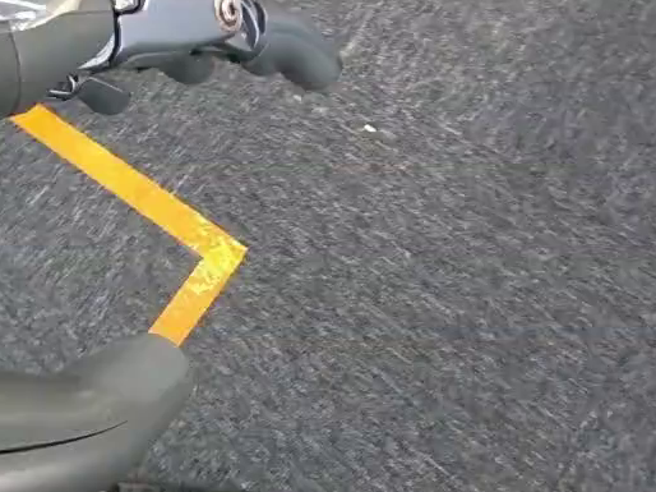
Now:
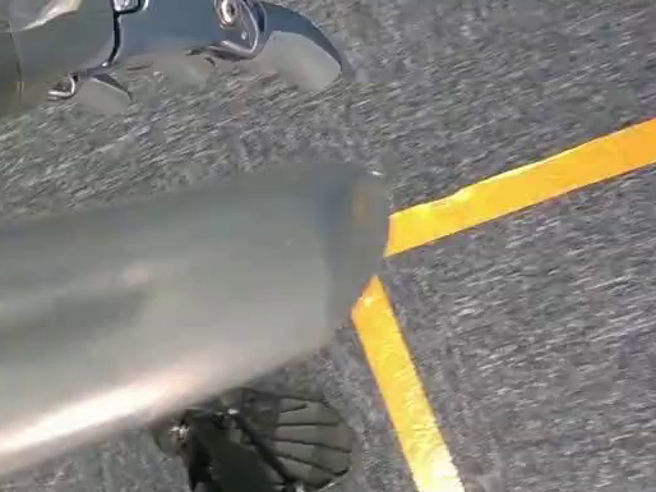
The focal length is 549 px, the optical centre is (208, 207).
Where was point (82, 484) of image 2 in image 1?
out of view
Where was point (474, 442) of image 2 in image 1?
out of view
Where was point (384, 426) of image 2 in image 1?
out of view
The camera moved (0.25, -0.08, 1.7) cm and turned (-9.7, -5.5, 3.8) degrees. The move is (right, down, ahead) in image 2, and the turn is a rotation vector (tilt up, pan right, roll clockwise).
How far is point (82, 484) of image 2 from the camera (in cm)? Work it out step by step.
In image 1: out of view, so can't triangulate
Depth ≈ 54.1 cm
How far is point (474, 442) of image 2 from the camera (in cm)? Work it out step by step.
In image 1: out of view, so can't triangulate
Depth ≈ 46.9 cm
